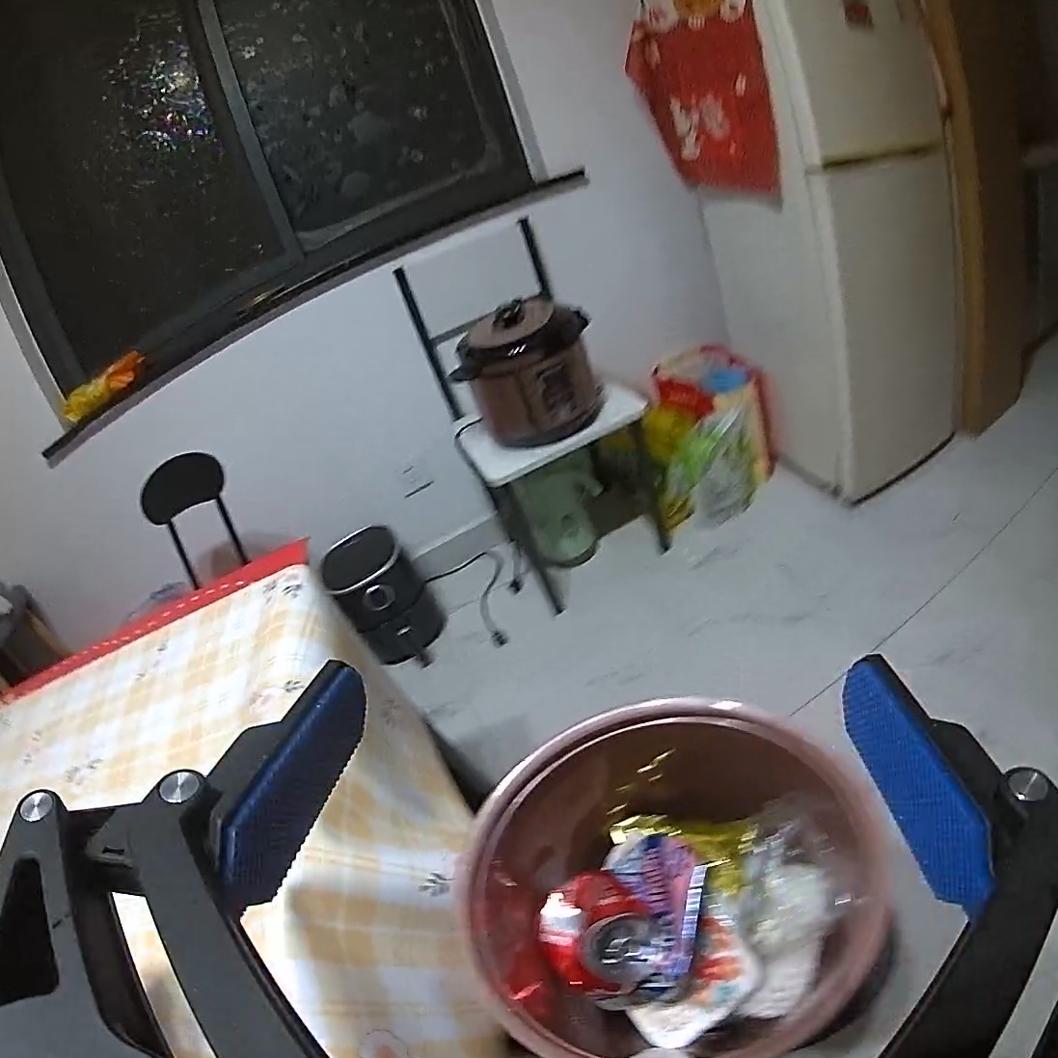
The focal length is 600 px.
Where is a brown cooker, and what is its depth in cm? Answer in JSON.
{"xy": [531, 382], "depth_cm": 117.8}
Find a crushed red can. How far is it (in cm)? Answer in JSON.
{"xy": [594, 941], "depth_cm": 30.5}
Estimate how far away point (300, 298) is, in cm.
124.3
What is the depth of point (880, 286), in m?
1.182
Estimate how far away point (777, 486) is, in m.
1.649
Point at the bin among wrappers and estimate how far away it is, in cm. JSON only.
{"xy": [700, 874], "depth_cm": 32.2}
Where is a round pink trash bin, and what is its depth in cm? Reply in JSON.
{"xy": [507, 826], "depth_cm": 34.8}
